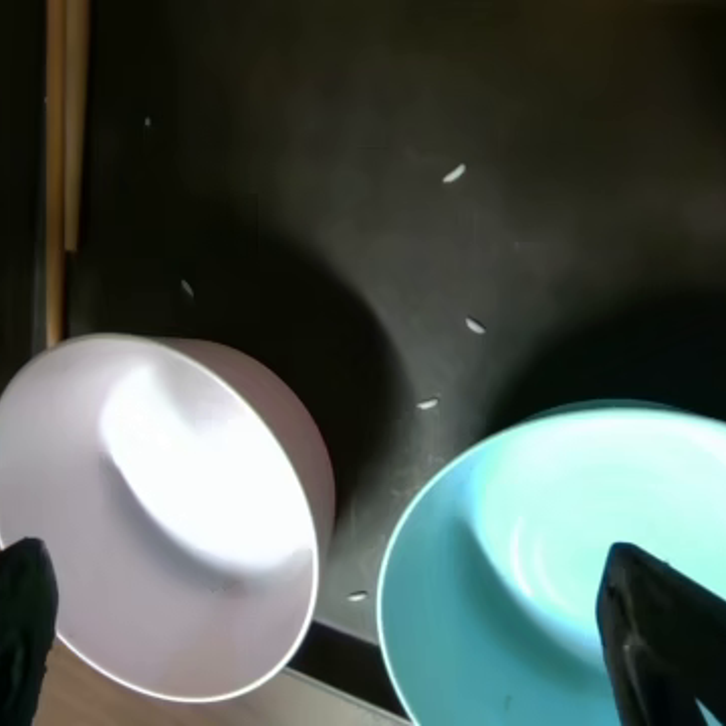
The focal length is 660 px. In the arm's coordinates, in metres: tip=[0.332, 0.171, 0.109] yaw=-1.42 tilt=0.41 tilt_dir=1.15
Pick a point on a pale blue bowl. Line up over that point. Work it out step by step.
Pale blue bowl: at (662, 480)
Where the gripper would land: (451, 398)
Error right in the picture ≈ 0.060 m
Error up in the picture ≈ -0.017 m
Picture right, in the arm's axes = (cos(yaw), sin(yaw)) = (cos(-1.42), sin(-1.42)) = (0.150, -0.989)
Picture up, in the arm's axes = (-sin(yaw), cos(yaw)) = (0.989, 0.150)
Move = error right · picture right + error up · picture up = 0.060 · (0.150, -0.989) + (-0.017) · (0.989, 0.150) = (-0.008, -0.062) m
Target = tip + move = (0.332, 0.171) + (-0.008, -0.062) = (0.324, 0.109) m
Distance to move = √((-0.008)² + (-0.062)²) = 0.063 m
Lined up to begin with (within 0.02 m)? 0.063 ≥ 0.02, so no
